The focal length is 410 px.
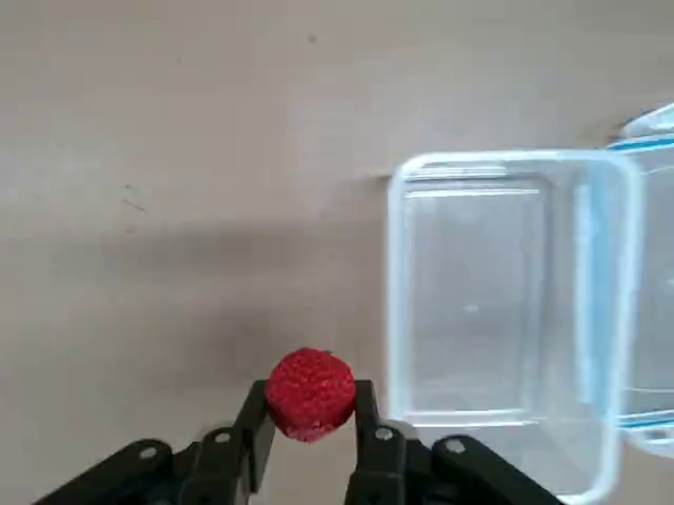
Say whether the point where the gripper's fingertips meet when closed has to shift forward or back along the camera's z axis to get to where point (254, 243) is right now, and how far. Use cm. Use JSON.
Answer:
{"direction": "forward", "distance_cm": 12.0}

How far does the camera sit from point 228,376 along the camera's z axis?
0.29 meters

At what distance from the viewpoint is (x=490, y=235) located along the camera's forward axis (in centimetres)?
27.4

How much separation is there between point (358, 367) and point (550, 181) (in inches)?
7.11

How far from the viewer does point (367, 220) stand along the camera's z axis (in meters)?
0.27

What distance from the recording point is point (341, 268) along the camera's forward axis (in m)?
0.28

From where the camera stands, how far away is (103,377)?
291 mm

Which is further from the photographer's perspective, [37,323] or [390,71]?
[37,323]

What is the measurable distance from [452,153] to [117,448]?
1.048 ft

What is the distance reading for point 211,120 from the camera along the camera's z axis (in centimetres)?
26.3

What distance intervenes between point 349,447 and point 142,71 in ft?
0.97

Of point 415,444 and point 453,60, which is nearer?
point 415,444

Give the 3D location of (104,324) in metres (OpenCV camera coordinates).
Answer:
(-0.164, 0.049, 0.285)

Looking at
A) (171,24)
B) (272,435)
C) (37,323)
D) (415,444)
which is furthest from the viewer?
(37,323)

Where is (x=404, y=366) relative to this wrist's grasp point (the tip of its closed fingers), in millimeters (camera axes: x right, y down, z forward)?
(56, 25, 134)

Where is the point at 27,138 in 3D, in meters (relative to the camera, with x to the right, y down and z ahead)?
(-0.203, -0.076, 0.264)

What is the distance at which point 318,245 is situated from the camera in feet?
0.91

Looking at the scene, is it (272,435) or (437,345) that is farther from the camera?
(437,345)

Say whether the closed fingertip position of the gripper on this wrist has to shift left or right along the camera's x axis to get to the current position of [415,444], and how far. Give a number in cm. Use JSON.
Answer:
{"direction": "right", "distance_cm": 2.9}

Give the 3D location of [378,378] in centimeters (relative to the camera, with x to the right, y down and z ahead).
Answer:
(2.9, 8.9, 29.1)

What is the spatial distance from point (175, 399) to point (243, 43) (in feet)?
0.81

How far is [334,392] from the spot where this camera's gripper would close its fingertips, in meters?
0.02

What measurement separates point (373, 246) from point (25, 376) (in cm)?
26.5

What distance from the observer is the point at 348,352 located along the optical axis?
0.29 metres

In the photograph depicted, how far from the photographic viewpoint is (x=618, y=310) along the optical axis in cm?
28.1

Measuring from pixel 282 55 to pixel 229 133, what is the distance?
6.0 centimetres

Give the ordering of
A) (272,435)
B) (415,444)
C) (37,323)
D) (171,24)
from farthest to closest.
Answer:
(37,323), (171,24), (272,435), (415,444)
